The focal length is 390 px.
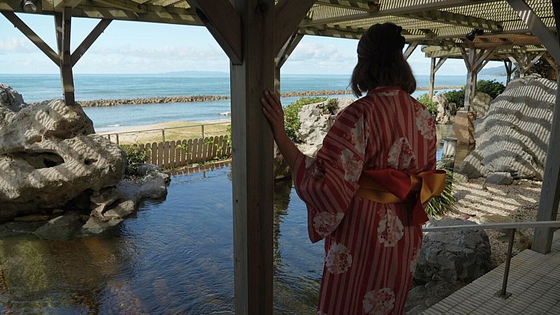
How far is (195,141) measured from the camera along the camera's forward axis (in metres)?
9.45

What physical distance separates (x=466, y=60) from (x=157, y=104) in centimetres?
3510

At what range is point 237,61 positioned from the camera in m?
1.31

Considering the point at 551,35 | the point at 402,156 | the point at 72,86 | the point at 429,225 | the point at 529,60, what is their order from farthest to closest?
the point at 529,60
the point at 72,86
the point at 429,225
the point at 551,35
the point at 402,156

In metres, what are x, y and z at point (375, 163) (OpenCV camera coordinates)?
(0.30, 0.02, 1.24)

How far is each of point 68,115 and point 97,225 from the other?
1796 mm

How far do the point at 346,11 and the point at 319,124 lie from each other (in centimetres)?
380

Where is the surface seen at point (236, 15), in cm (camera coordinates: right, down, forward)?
(-14, -46, 127)

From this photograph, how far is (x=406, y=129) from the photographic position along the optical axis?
49.6 inches

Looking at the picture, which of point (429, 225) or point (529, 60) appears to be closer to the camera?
point (429, 225)

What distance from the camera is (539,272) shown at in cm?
311

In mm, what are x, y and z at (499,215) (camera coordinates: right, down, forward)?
(3204, 841, 5731)

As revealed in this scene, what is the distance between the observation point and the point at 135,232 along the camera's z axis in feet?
18.2

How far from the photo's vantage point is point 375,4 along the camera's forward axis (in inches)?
204

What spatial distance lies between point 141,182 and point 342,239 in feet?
21.4

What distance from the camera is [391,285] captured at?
1379 millimetres

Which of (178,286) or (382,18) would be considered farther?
(382,18)

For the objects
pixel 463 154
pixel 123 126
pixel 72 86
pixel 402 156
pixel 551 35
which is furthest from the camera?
pixel 123 126

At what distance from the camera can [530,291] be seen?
282 centimetres

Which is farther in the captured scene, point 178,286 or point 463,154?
point 463,154

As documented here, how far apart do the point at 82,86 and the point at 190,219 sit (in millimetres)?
56956

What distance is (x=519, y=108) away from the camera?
7900 millimetres

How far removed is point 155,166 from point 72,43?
50.0 m
